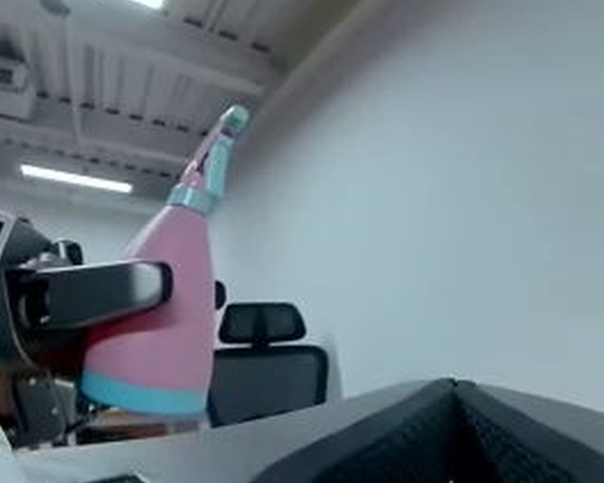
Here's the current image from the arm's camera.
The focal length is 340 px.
- between the surface at <543, 248> and the surface at <431, 298> which is further from camera
Return JSON.
- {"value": "surface at <431, 298>"}
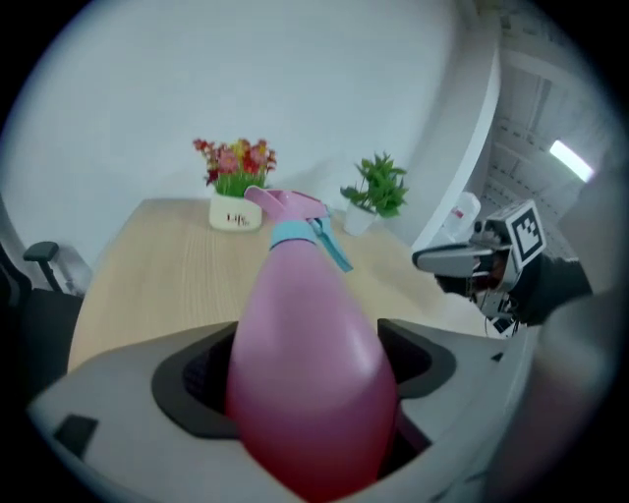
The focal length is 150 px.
- between the surface at <415, 224> and the surface at <218, 298> which is further from camera
Return JSON.
- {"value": "surface at <415, 224>"}
